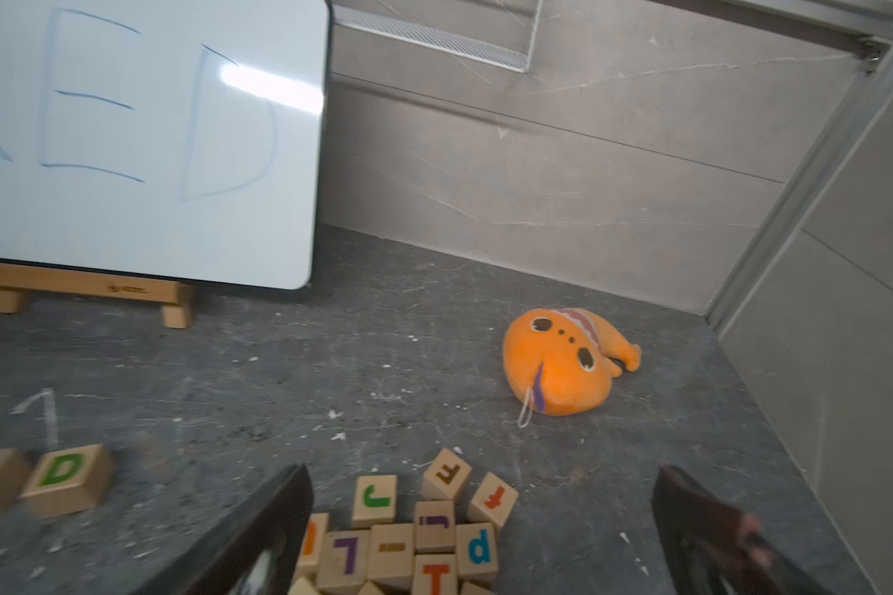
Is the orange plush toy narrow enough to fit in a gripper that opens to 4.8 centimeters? No.
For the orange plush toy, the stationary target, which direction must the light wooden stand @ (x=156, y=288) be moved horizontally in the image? right
